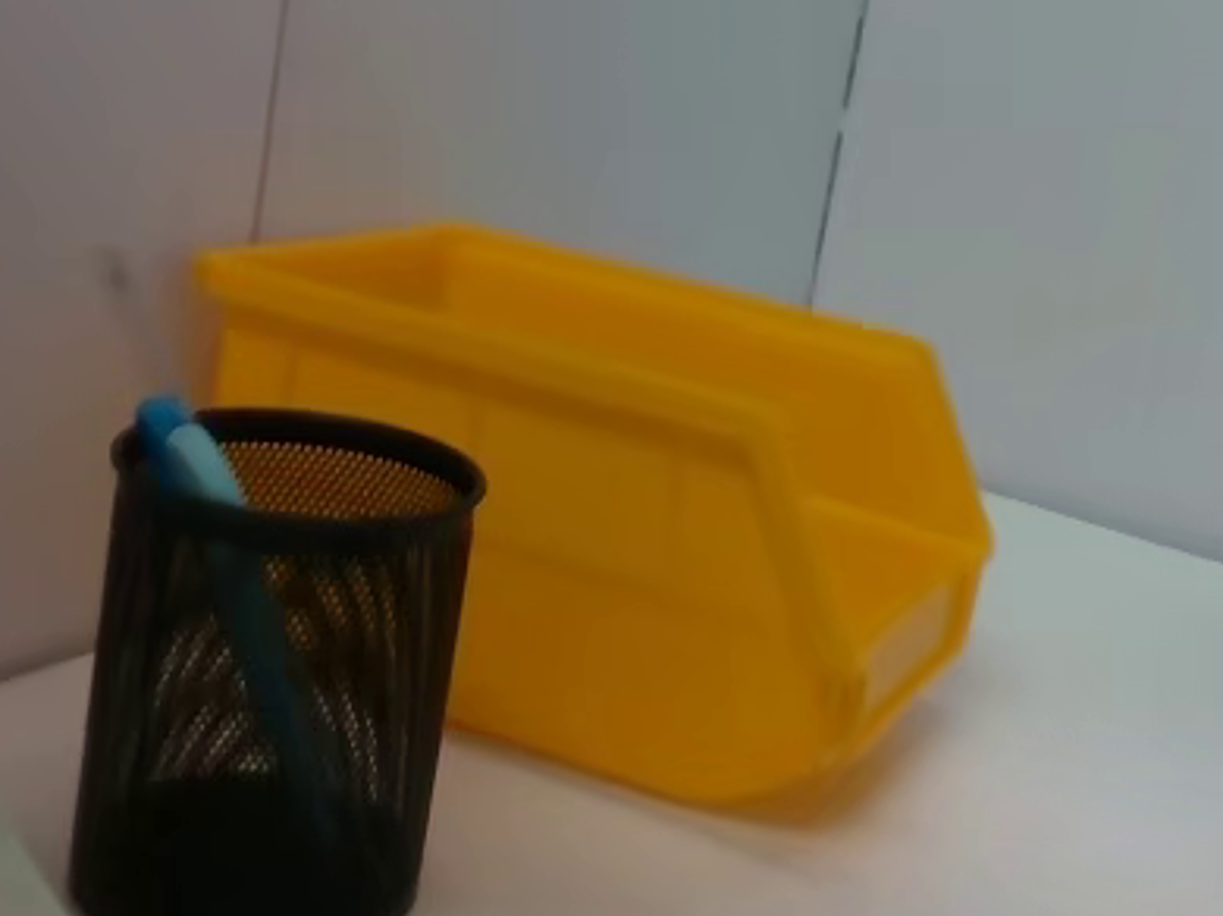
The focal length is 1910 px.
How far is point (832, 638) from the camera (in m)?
0.498
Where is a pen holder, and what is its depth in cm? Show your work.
Location: (243, 842)
Endpoints: (97, 671), (443, 708)
Size in pixels = sqrt((443 - 97)^2 + (708 - 671)^2) = 348 px
True size: about 7.5 cm
Distance from the camera = focal length * true size / size in pixels = 1910 * 7.5 / 348 = 41.2 cm
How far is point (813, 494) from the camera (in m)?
0.628
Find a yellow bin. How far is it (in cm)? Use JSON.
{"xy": [732, 528], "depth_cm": 50.3}
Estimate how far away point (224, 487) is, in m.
0.400
